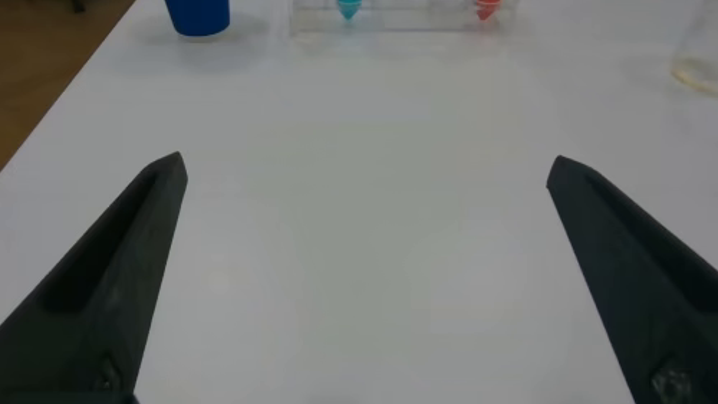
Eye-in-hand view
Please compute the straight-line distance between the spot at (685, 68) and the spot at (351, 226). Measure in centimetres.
35.7 centimetres

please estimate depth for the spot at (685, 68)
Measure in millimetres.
433 millimetres

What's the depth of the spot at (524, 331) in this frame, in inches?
10.1 inches

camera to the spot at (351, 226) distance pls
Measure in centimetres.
30.2 centimetres

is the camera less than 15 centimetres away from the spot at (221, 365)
nope

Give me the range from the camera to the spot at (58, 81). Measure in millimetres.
1733 millimetres

